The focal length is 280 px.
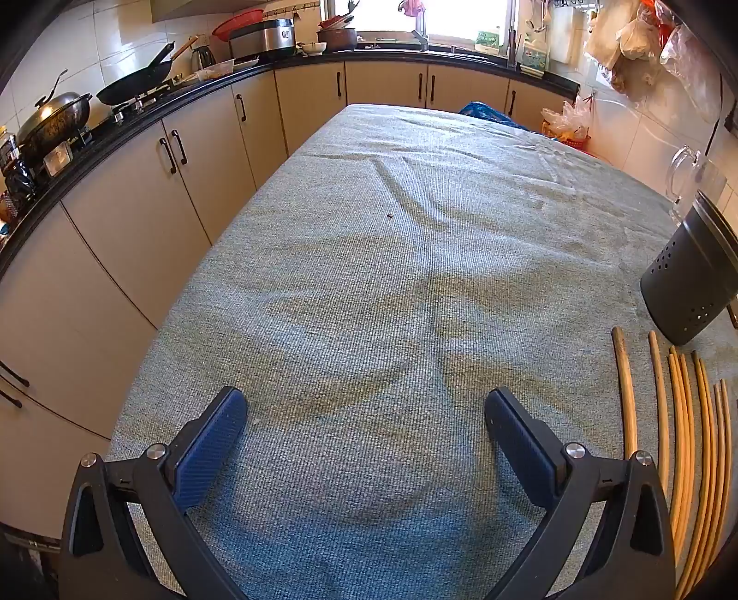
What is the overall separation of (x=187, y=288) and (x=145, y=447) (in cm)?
9.7

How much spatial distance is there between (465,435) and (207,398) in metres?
0.114

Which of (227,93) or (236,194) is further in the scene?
(236,194)

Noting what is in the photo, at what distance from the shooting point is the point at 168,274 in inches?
29.70

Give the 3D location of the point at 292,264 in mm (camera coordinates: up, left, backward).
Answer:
(25, 43, -160)

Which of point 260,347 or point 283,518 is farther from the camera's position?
point 260,347

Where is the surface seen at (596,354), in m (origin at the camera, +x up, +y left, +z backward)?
(-0.027, -0.133, -0.122)

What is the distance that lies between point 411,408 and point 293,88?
149.9cm

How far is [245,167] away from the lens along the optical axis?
1.045 m

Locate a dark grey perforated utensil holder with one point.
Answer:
[692, 277]

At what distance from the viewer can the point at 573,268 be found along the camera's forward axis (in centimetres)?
16.2

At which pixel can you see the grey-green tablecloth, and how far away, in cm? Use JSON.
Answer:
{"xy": [392, 277], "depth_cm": 15.3}

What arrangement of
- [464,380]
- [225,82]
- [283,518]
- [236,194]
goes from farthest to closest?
[236,194], [225,82], [464,380], [283,518]

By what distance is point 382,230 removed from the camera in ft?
0.582

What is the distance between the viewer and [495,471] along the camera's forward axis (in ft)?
0.306

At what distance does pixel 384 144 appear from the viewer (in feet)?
0.879

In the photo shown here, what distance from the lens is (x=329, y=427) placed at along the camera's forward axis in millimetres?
106

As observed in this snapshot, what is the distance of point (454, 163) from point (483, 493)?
0.269 m

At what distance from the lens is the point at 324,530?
8.1 centimetres
